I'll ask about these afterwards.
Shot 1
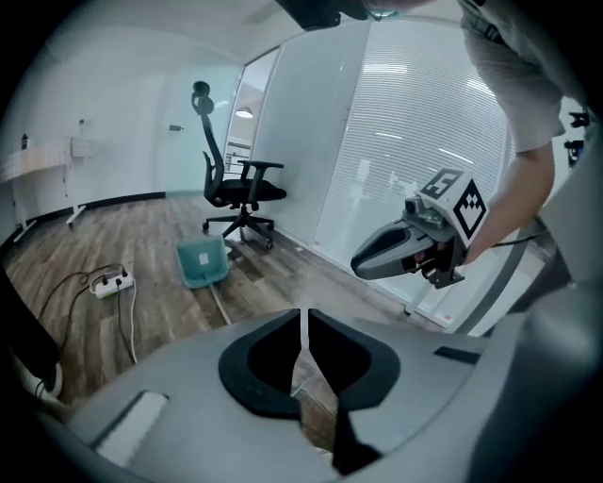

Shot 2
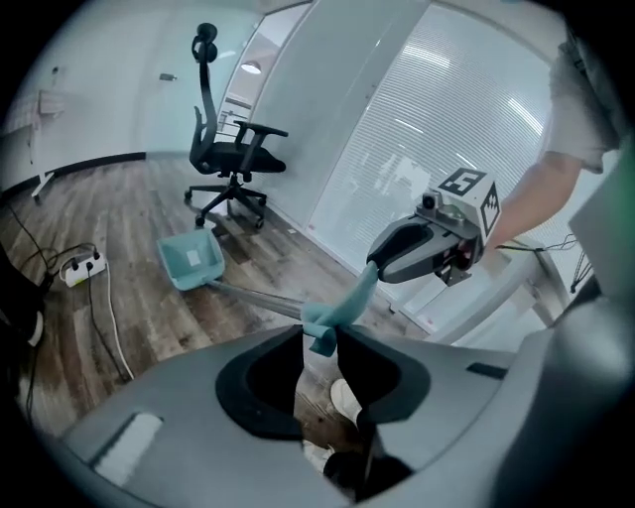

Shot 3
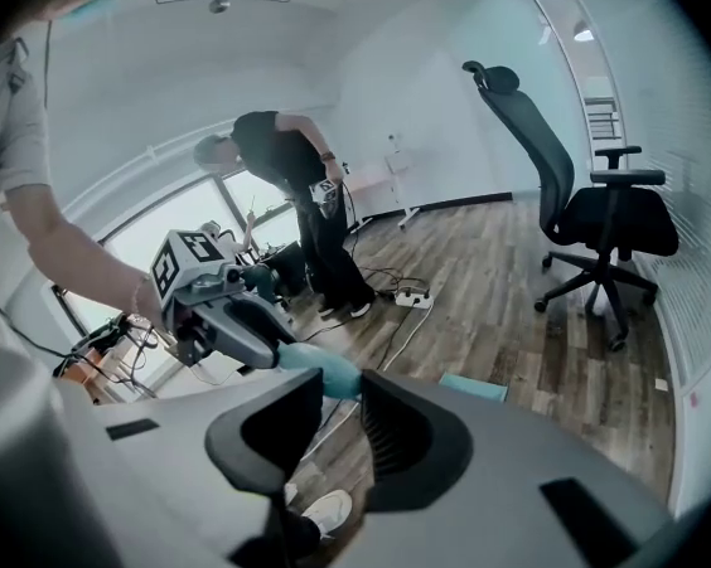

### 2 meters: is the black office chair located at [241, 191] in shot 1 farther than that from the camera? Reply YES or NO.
NO

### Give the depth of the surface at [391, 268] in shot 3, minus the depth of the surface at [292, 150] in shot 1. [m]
0.485 meters

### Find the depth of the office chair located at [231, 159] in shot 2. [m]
0.701 meters

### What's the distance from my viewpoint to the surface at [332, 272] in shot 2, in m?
1.031 meters

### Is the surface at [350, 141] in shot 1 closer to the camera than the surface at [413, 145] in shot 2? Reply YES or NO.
NO

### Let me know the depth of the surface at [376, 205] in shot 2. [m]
0.926 meters

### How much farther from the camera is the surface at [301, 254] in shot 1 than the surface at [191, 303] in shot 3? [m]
1.036 meters

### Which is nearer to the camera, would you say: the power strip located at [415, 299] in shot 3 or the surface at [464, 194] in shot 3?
the power strip located at [415, 299] in shot 3

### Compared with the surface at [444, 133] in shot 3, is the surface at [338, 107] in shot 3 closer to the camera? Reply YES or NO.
NO

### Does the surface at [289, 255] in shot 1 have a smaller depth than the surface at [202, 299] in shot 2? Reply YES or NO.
NO

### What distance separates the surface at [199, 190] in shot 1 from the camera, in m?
2.005 meters

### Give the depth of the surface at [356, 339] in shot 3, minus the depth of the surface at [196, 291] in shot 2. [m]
0.612 meters

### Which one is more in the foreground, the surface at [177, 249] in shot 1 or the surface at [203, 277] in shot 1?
the surface at [177, 249] in shot 1

